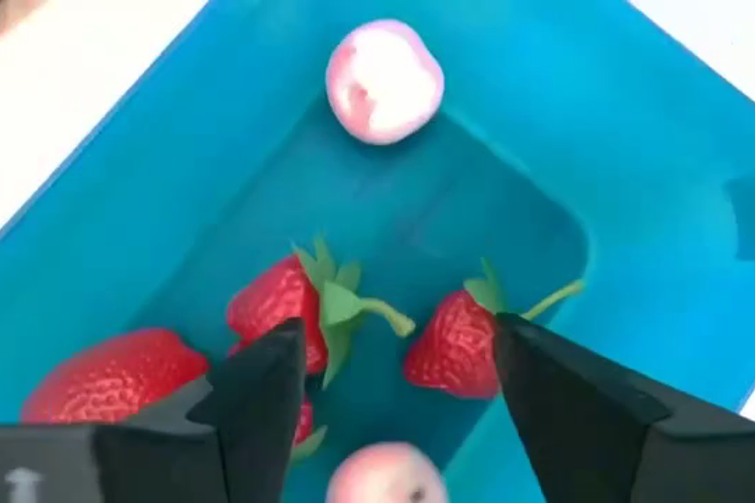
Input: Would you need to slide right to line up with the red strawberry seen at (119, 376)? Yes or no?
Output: no
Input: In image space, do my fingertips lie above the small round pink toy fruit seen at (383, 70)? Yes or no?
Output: No.
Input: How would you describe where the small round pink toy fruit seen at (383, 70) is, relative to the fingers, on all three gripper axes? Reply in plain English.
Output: The move is 0.3 cm left, 6.1 cm up and 3.5 cm forward.
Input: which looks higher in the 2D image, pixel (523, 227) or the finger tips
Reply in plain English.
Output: In the 2D image, pixel (523, 227) appears higher than the finger tips.
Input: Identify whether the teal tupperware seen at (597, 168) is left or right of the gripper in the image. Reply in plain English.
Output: Pretty sure it's right.
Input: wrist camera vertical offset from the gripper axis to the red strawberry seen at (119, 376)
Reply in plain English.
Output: A correction of 0.9 cm down.
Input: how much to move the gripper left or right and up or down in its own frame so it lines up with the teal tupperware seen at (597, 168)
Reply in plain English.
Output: In the gripper frame, pointing the fingers straight at the teal tupperware seen at (597, 168) calls for a shift of 6.1 cm right and 3.5 cm up.
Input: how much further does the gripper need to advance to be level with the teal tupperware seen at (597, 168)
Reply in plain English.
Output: 3.6 cm ahead.
